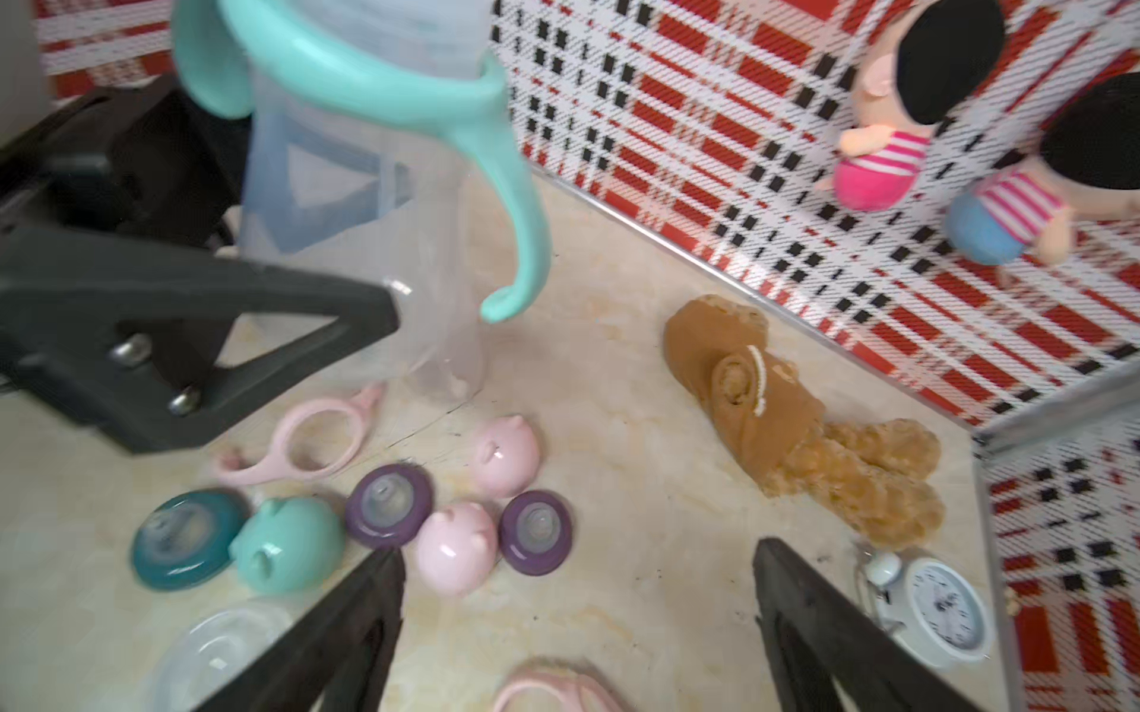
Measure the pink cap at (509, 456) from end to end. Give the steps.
Physical size ≈ 6.3 cm
Edge pixels: (470, 464), (538, 451)
Size in pixels = √((538 − 470)² + (464 − 451)²) = 69 px
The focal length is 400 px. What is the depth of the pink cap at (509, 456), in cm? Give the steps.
Depth = focal length × physical size / size in pixels = 400 × 6.3 / 69 = 36.5 cm
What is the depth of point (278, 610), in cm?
29.9
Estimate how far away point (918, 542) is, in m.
0.342
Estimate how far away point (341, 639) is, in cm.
7.3
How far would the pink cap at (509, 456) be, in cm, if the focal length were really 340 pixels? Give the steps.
Depth = focal length × physical size / size in pixels = 340 × 6.3 / 69 = 31.0 cm
